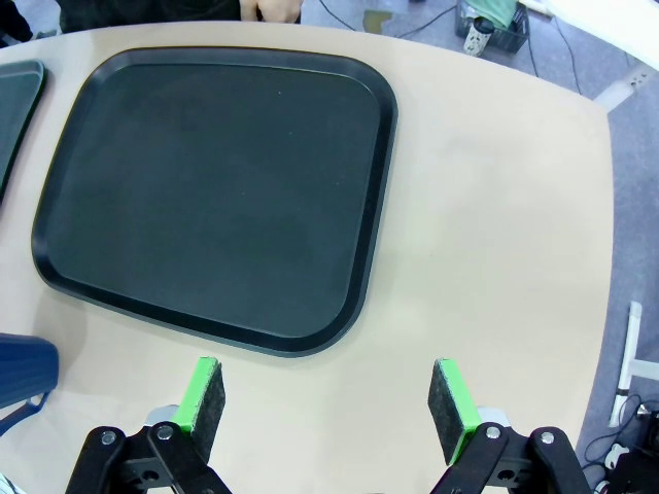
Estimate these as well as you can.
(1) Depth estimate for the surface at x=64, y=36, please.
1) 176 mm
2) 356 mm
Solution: 2)
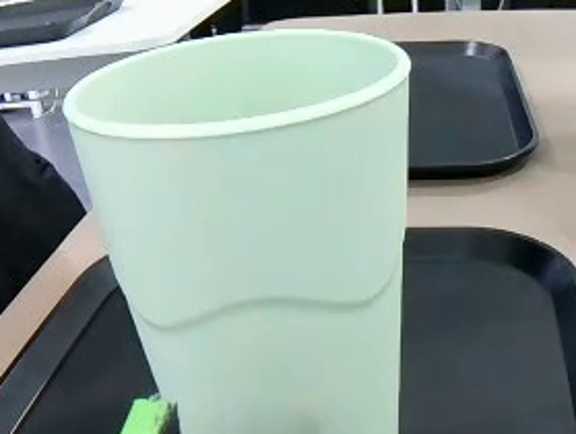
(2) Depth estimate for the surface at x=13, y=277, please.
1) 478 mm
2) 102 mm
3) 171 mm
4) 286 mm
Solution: 1)
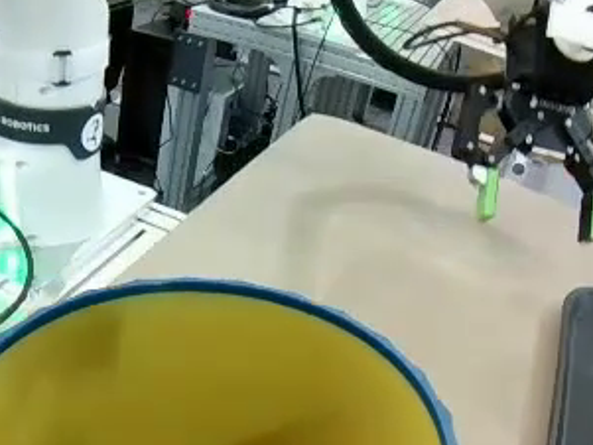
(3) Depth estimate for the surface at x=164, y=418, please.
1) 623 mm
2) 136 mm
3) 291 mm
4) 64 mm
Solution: 2)
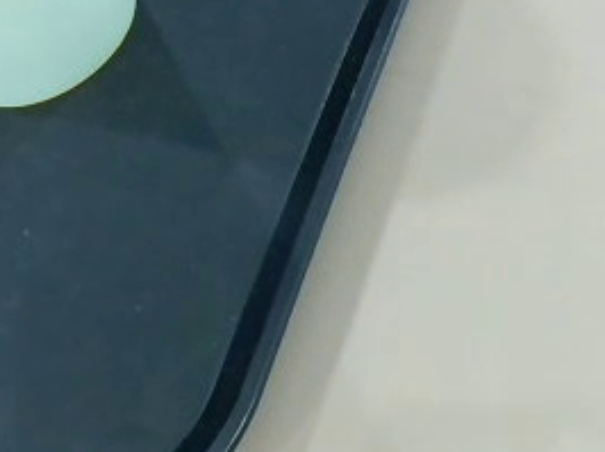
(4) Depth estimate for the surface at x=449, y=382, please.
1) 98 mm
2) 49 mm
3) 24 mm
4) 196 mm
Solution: 4)
